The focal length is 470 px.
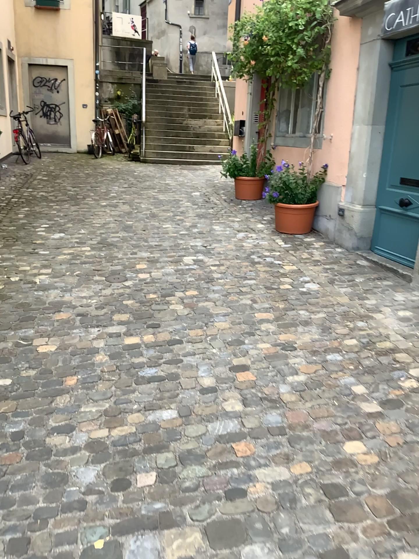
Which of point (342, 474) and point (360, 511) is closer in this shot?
point (360, 511)

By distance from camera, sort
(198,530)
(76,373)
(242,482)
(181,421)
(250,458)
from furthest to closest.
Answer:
(76,373)
(181,421)
(250,458)
(242,482)
(198,530)

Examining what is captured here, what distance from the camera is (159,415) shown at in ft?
7.56

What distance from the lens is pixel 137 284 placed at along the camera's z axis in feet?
12.8

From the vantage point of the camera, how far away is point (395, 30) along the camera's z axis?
309 cm

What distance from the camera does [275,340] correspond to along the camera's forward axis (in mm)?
3045

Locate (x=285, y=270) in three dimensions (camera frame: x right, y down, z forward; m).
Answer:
(0.71, -0.02, 4.30)

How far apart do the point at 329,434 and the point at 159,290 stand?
1.97m

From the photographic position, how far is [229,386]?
2.55 metres

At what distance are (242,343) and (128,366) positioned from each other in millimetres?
751

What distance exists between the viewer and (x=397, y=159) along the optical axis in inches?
174

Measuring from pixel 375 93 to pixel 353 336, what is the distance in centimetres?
305

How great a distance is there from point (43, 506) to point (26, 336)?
148cm

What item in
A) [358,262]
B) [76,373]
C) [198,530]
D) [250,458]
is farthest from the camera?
[358,262]

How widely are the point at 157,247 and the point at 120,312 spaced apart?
1575mm

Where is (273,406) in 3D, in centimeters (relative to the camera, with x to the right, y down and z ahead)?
(33, 68, 239)

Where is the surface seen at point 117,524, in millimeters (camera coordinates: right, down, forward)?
(-331, 912, 1698)

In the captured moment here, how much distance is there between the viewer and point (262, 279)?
408 cm

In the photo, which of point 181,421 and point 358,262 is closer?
point 181,421

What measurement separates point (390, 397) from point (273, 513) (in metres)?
1.04

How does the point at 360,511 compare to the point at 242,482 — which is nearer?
the point at 360,511

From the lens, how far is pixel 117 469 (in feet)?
6.42

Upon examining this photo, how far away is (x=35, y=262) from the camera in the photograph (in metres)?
4.28
